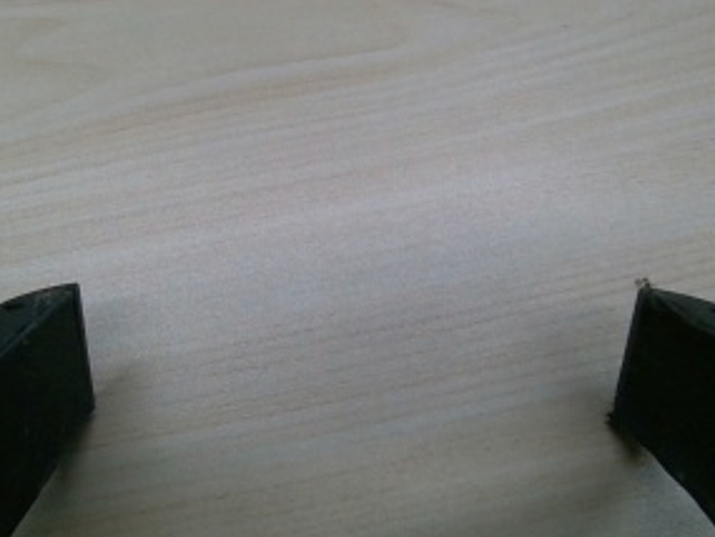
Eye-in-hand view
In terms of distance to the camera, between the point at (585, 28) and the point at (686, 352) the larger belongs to the point at (585, 28).
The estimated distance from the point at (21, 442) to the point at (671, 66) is 6.4 inches.
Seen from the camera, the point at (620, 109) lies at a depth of 5.4 inches.
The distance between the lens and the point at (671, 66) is 5.7 inches.
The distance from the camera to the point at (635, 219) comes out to 4.9 inches.
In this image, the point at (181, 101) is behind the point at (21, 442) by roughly 2.5 inches.
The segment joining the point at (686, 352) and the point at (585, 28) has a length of 4.3 inches.
